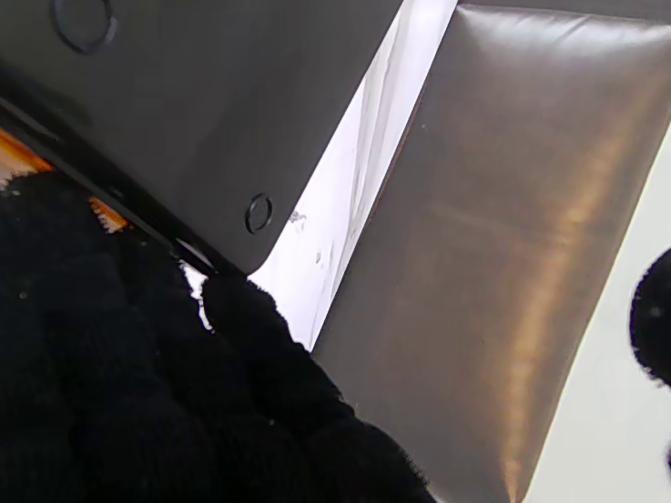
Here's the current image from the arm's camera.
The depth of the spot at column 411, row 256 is 16.3 in.
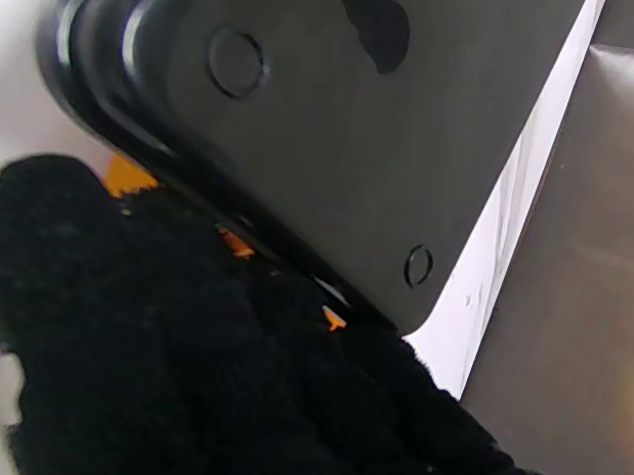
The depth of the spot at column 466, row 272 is 16.6 in.
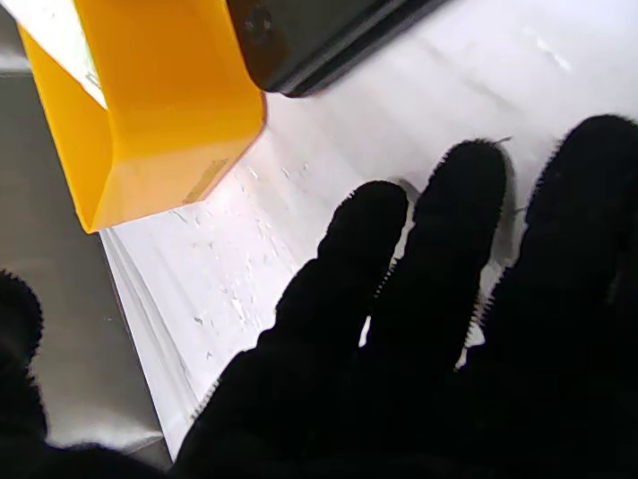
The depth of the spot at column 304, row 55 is 5.9 in.
